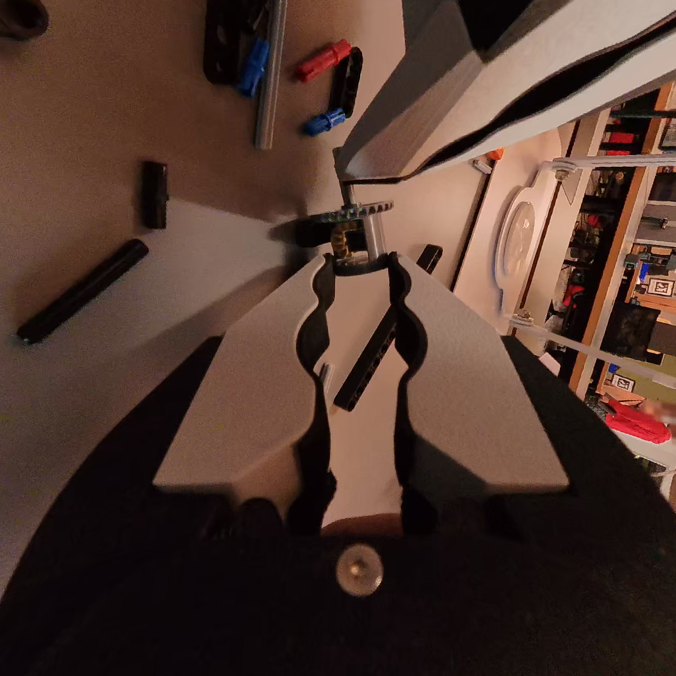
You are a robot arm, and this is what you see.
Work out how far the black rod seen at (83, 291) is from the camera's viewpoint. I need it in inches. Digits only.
3.6
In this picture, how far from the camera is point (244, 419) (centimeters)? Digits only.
7.7
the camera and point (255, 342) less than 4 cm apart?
no
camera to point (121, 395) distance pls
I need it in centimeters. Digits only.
11.3
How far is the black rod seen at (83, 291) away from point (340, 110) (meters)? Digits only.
0.096
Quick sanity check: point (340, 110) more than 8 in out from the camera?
no
